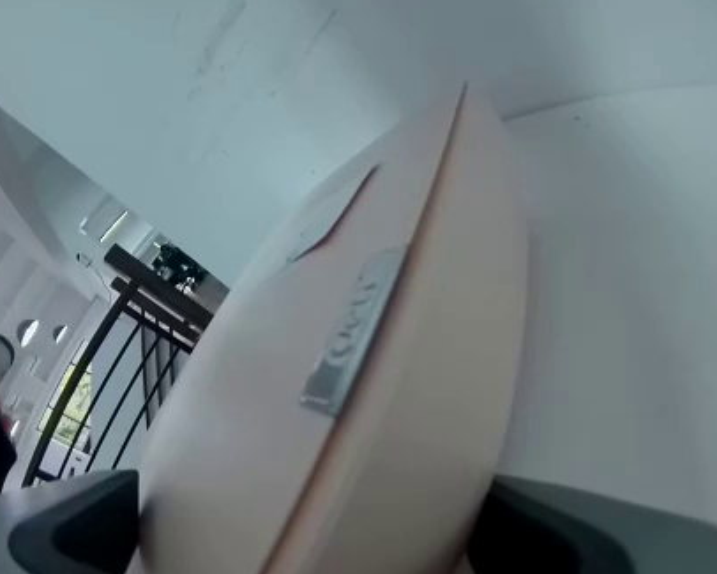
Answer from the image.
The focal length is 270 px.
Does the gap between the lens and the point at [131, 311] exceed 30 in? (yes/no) yes
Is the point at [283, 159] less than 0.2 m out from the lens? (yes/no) no
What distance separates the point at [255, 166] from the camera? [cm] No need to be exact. Close to 44 cm.
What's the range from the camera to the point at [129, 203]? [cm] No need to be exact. 65 cm, roughly.
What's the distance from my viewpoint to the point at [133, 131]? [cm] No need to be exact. The camera is 42 cm from the point at [133, 131].
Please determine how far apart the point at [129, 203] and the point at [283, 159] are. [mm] Close to 619 mm.
